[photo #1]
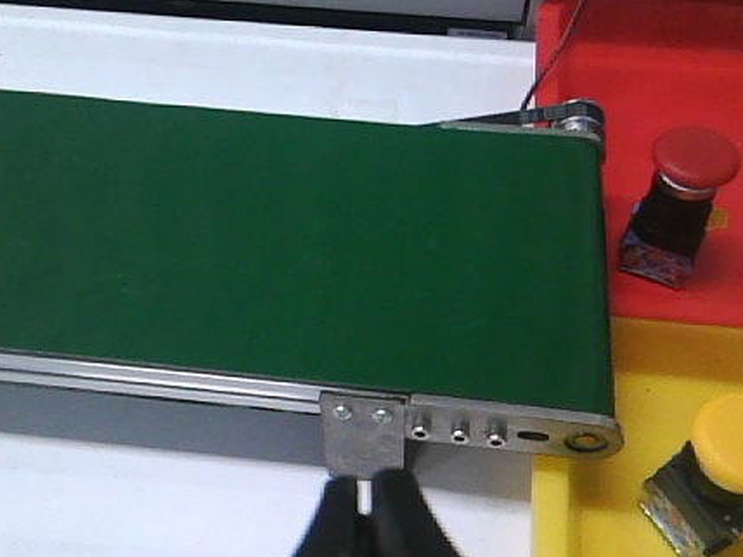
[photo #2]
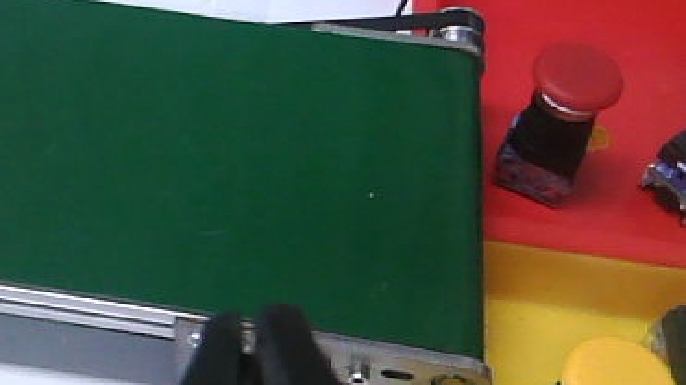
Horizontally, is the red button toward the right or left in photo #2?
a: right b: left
a

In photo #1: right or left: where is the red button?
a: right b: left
a

